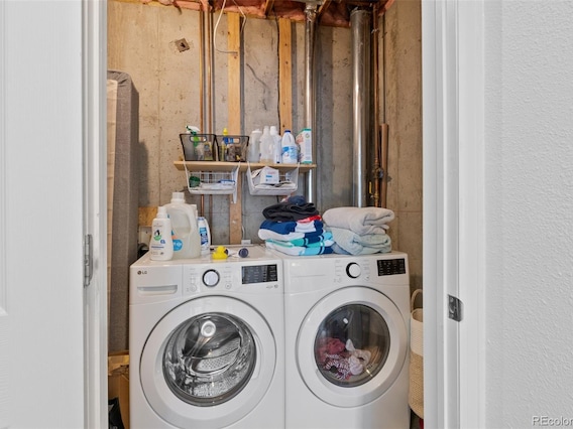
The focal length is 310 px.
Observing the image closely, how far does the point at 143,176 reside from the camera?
1927 mm

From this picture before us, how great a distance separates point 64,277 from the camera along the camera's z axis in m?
0.49

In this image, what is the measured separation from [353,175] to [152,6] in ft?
5.50

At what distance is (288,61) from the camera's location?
7.01 ft

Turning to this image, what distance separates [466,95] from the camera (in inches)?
21.8

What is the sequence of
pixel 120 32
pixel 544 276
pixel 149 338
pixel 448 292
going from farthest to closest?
1. pixel 120 32
2. pixel 149 338
3. pixel 448 292
4. pixel 544 276

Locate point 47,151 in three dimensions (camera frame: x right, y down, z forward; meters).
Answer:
(-0.38, -0.10, 0.48)

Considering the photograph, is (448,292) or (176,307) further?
(176,307)

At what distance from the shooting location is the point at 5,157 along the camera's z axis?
463 millimetres

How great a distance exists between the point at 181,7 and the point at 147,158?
0.99m

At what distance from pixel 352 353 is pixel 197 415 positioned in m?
0.78

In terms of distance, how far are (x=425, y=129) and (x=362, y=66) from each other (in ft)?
5.49

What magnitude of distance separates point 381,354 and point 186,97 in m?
1.89

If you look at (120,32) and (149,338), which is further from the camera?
(120,32)

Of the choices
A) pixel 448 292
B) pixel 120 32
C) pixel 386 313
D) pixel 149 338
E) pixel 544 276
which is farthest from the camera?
pixel 120 32

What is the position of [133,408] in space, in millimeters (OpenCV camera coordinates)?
(-609, 772, 1212)

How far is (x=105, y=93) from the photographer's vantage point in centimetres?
58

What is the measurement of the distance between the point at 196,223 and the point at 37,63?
1.10m

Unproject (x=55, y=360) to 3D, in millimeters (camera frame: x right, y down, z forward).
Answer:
(-374, 236, 489)

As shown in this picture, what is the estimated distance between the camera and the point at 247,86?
6.86 ft

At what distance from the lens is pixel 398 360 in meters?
1.51

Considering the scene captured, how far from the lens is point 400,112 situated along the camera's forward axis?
2017mm

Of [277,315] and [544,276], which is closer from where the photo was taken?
[544,276]
